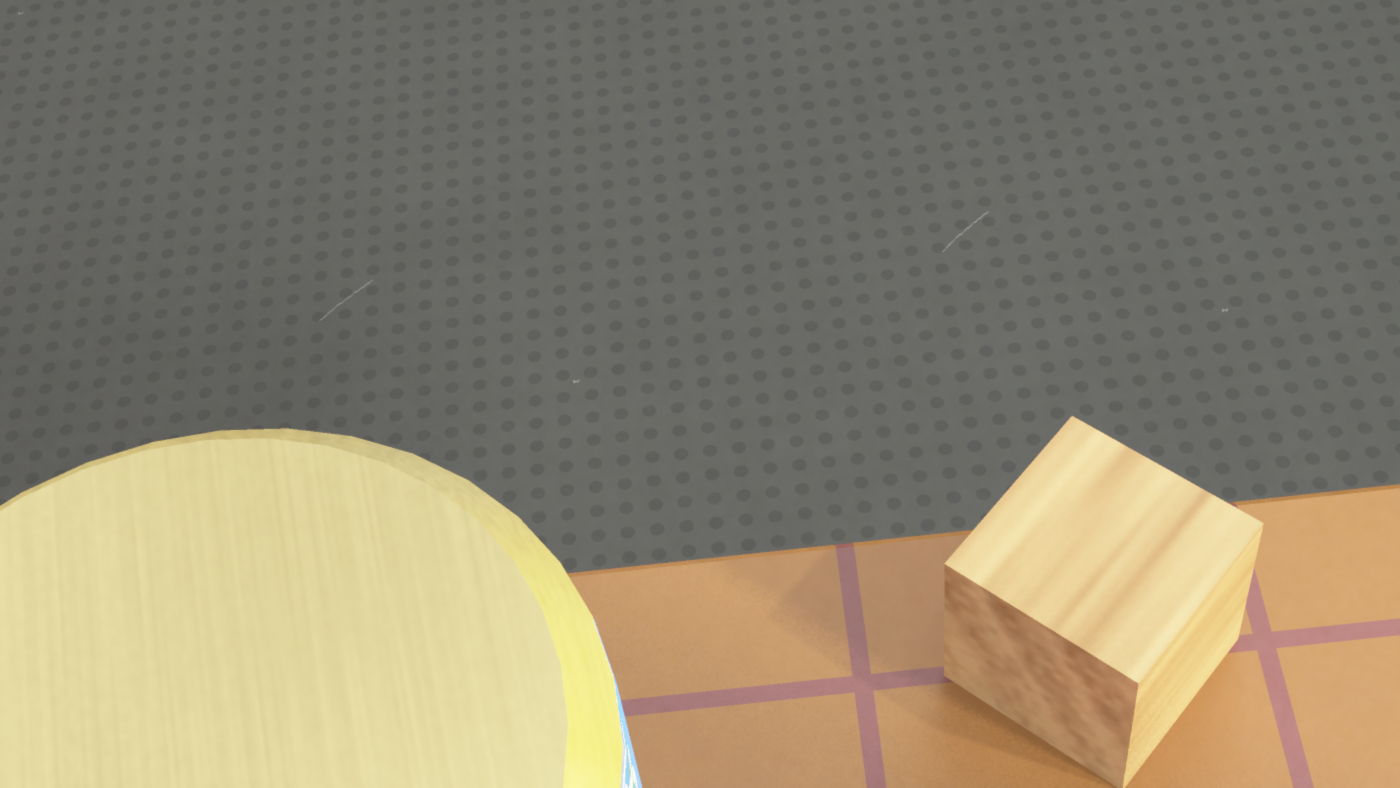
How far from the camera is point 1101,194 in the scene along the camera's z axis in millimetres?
1197

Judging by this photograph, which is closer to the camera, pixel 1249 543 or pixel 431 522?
pixel 431 522

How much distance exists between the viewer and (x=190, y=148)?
4.218ft

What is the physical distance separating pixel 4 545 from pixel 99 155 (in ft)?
3.782

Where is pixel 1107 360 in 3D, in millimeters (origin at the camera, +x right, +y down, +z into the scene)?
(218, -18, 1126)

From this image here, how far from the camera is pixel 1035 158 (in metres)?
1.218

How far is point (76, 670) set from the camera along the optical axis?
180 mm

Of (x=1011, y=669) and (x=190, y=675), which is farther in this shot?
(x=1011, y=669)

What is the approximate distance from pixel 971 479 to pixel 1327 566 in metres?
0.788

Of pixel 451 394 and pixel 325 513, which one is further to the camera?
pixel 451 394

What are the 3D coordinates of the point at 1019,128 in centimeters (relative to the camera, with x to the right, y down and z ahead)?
(18.7, -15.5, 123.4)

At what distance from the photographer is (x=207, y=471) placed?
0.192 m

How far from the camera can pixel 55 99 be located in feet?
4.339

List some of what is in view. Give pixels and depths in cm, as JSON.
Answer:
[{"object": "block", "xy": [1097, 599], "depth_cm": 26.8}]

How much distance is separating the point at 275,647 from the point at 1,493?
101.9 cm

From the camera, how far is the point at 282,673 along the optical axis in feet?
0.585

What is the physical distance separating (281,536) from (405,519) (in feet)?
0.036

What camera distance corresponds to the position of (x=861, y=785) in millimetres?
288
